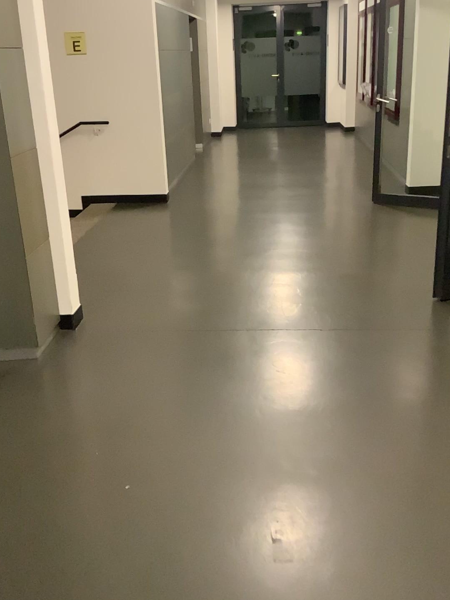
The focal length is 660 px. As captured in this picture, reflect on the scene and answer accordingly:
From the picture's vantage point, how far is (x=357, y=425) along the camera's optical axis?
2823 millimetres

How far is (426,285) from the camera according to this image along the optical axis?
4.34m

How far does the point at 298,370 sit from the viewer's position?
333 centimetres

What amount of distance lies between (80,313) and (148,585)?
2311 mm

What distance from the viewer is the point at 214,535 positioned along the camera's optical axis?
2.23m

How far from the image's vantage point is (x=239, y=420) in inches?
115

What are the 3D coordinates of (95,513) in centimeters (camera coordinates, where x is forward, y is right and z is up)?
(237, -46, -75)

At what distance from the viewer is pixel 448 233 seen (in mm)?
4089

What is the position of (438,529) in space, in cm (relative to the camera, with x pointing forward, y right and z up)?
(222, 71, -76)

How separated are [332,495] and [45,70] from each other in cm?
261

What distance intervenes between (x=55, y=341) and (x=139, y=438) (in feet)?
3.88

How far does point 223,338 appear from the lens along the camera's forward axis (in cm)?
371

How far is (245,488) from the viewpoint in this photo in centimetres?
246

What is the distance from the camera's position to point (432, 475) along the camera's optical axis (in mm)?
2486

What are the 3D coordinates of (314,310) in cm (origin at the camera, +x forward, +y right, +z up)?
(404, 54, -6)

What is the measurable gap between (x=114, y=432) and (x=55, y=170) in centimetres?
161

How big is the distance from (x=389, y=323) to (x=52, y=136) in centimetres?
218
